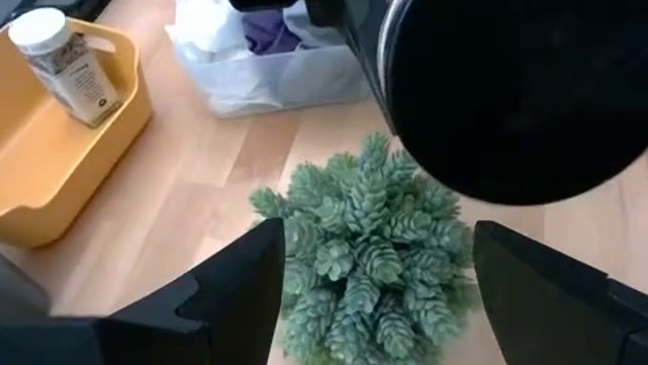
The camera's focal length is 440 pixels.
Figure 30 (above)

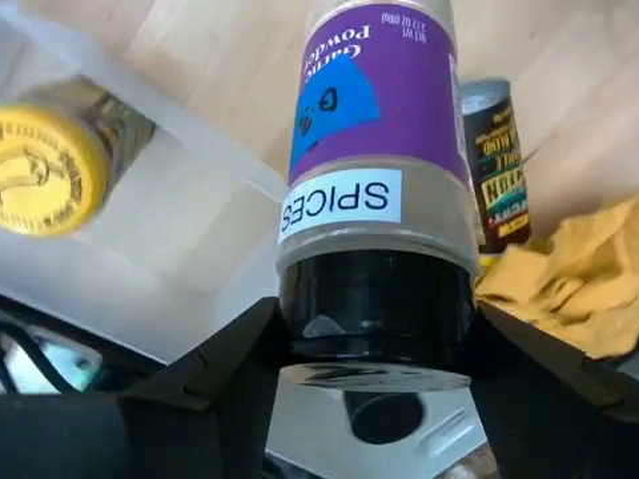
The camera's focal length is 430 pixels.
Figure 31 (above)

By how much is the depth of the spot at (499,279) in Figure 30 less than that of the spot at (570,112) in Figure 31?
7.7 inches
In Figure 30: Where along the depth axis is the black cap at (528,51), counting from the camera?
~2.4 inches
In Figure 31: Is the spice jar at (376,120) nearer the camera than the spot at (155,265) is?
yes
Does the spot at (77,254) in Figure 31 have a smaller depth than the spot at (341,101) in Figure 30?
yes
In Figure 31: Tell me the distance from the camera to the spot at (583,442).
~2.4 inches
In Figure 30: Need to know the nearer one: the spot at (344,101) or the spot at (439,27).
the spot at (439,27)
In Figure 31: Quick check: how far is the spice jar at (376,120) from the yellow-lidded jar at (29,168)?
~5.0 inches
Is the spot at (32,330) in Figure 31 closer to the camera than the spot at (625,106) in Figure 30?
no
